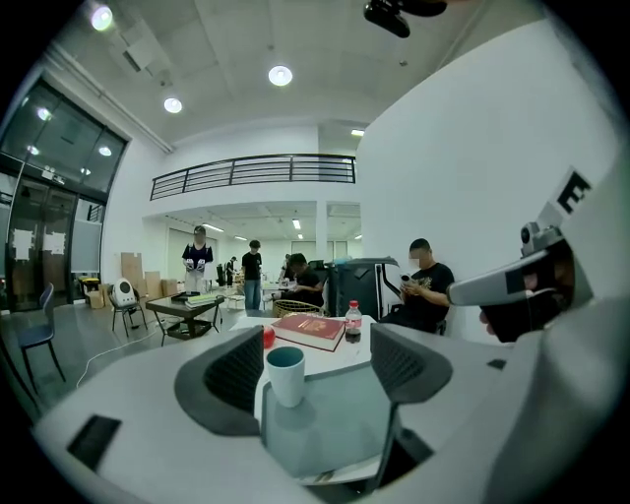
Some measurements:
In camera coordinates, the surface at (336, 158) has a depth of 3.37 m.
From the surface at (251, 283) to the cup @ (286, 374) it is 3.21 m.
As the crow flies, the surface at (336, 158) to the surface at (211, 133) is 3.97 m.
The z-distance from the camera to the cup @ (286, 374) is 0.23 m.
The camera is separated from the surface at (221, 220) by 4.58 m.
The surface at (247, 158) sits 3.27 m from the camera.
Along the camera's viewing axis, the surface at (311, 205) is 3.43 m out.
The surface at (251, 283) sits 3.11 m from the camera.
